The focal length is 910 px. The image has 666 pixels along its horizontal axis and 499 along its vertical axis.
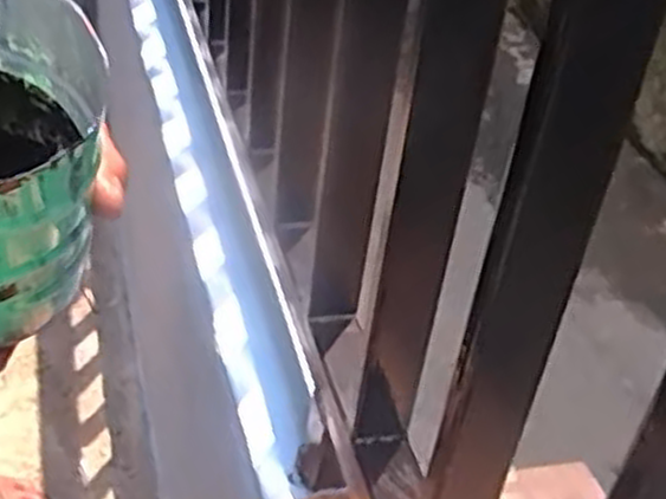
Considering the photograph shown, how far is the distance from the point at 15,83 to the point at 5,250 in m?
0.096

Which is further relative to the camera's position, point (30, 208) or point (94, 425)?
point (94, 425)

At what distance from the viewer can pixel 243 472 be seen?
63.9 centimetres

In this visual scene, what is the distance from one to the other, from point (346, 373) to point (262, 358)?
0.166m

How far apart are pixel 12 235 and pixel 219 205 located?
1.775ft

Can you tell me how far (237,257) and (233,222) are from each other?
4.7 cm

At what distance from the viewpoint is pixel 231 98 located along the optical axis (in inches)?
31.11

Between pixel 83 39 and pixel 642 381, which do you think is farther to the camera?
pixel 642 381

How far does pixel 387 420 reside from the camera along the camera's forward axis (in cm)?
52.6

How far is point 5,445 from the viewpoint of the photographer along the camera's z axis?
116.5 centimetres

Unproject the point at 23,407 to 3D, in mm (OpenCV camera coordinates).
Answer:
(-427, 218, 1221)

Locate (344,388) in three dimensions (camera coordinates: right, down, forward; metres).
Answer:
(0.007, 0.083, 0.542)

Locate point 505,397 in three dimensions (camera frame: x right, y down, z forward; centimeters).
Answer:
(7.1, 6.1, 38.0)

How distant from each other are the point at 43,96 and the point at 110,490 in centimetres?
88.4

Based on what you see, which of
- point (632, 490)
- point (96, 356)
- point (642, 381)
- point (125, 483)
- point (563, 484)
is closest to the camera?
point (632, 490)

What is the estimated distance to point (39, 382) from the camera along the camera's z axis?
1.258m

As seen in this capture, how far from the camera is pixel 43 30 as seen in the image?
0.333 m

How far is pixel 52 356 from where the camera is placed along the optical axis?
130.1 cm

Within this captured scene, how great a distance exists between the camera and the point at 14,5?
0.329 metres

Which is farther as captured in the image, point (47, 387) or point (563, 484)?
point (47, 387)

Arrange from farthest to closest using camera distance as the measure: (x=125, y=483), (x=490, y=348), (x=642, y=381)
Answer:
(x=642, y=381) > (x=125, y=483) > (x=490, y=348)

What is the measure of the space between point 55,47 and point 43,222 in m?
0.079

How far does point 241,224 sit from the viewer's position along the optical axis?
82.8 centimetres
